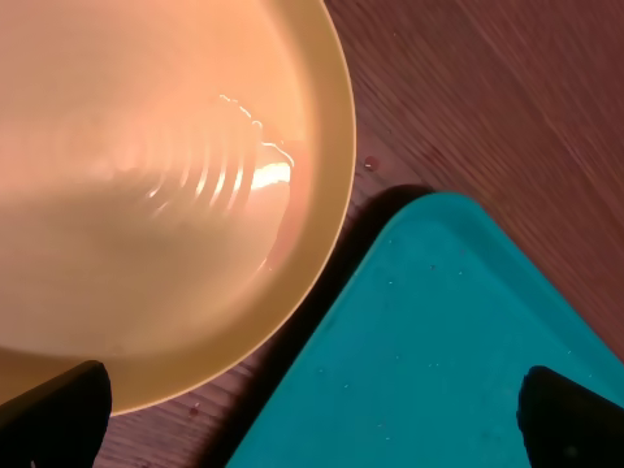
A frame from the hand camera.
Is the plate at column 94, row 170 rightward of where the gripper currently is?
No

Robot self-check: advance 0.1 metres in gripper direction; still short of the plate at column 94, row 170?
No

